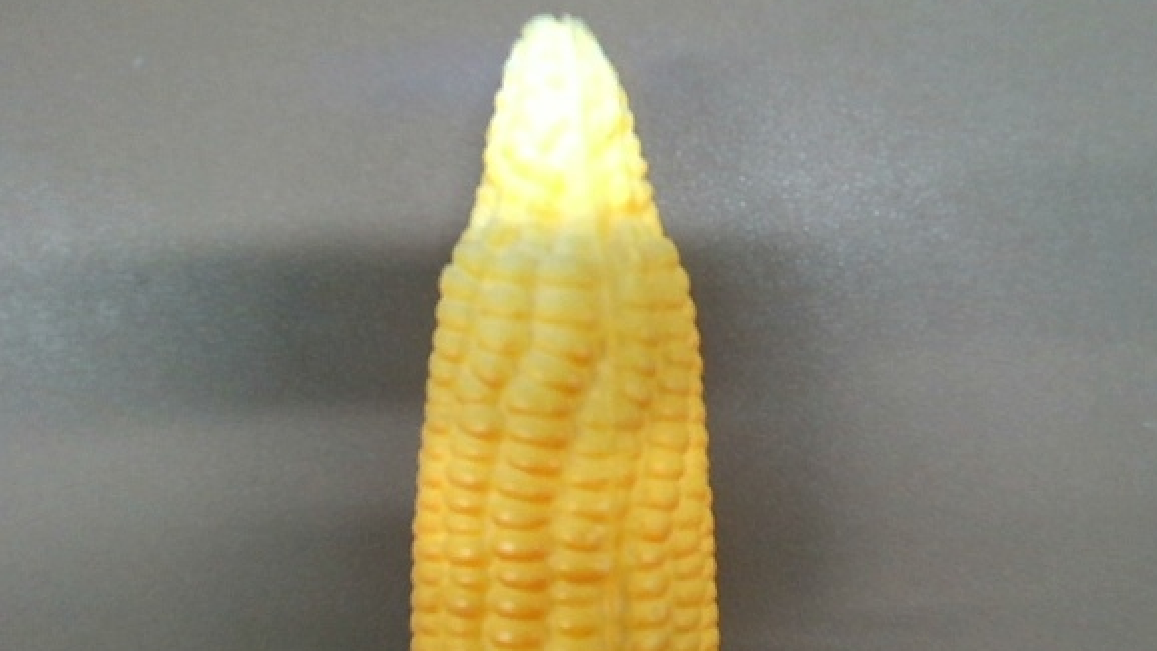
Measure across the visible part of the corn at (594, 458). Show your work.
Real size ≈ 4.1 cm
Endpoints: (419, 458), (707, 458)
Size in pixels = 707 − 419 = 288 px
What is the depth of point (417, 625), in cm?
11.2
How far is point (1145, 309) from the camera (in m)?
0.136
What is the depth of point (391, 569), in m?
0.145
